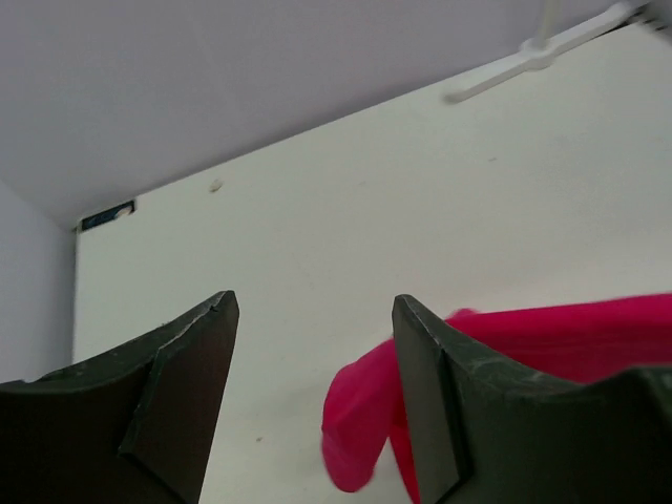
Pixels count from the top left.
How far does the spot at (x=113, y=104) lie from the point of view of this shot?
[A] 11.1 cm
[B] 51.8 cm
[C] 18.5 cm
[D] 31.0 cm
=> B
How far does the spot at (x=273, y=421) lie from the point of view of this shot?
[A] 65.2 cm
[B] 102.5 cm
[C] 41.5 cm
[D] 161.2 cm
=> C
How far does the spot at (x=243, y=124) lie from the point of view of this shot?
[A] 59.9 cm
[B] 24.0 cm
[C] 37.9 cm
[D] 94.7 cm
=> A
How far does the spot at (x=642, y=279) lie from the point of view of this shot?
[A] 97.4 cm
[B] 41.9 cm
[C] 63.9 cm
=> B
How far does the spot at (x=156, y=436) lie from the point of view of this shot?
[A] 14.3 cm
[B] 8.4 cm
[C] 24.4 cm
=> B
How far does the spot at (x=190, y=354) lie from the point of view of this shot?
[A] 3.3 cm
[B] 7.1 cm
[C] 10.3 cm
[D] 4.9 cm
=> C
